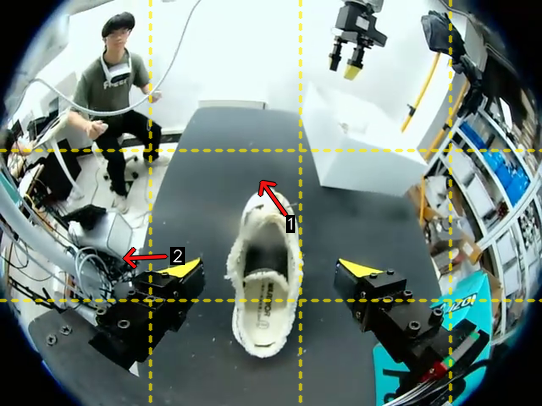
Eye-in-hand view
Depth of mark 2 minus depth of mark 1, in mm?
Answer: 348 millimetres
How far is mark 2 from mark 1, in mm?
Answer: 971 millimetres
